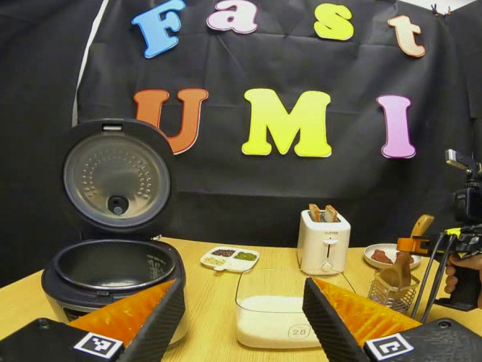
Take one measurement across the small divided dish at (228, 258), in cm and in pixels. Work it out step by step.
Actual size ≈ 15.6 cm
Edges: (201, 257), (257, 260)
Apparent size = √((257 - 201)² + (260 - 257)²) = 56 px
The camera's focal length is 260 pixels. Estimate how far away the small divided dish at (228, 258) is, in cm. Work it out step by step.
Depth = focal length · actual size / apparent size = 260 · 15.6 / 56 = 72.4 cm
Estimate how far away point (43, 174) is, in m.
0.745
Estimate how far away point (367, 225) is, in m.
0.893
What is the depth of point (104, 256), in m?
0.388
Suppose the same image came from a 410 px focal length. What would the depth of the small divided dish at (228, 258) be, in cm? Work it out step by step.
Depth = focal length · actual size / apparent size = 410 · 15.6 / 56 = 114.2 cm
